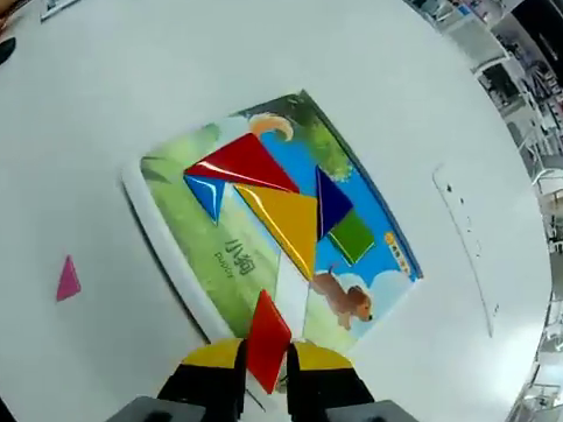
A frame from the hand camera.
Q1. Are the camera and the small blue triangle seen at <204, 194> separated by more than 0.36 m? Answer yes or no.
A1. No.

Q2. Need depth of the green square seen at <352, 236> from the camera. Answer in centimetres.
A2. 18.1

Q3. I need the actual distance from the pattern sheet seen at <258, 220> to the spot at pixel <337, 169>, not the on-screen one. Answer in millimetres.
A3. 79

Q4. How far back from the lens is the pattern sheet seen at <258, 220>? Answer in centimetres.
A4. 16.5

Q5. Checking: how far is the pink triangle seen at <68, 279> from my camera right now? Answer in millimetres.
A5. 131

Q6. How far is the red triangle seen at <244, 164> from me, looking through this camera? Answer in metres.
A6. 0.174

